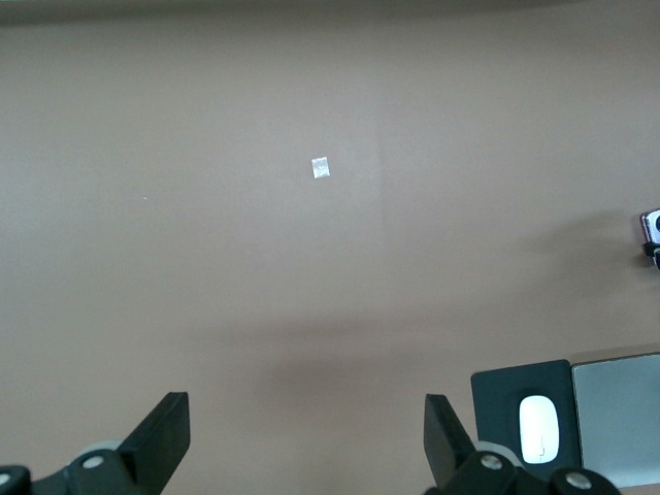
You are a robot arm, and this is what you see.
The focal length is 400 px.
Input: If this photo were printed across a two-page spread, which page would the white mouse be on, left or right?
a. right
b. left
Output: a
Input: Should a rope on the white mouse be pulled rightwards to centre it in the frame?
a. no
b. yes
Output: a
